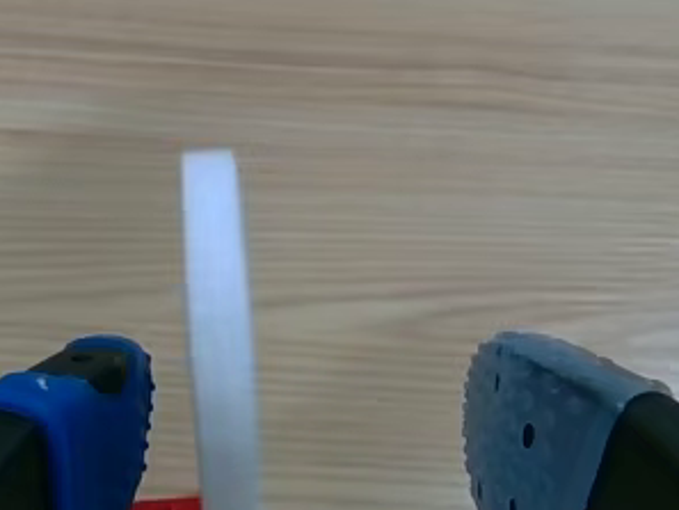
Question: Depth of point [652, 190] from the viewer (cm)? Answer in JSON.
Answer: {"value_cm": 26}

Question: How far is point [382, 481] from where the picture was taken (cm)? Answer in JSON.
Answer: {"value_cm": 19}

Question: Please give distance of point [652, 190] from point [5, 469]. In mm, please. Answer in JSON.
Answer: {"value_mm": 212}

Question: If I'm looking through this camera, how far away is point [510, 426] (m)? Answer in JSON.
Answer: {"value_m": 0.13}

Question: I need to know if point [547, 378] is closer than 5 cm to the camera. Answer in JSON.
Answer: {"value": false}

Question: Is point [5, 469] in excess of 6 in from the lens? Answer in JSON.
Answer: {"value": false}

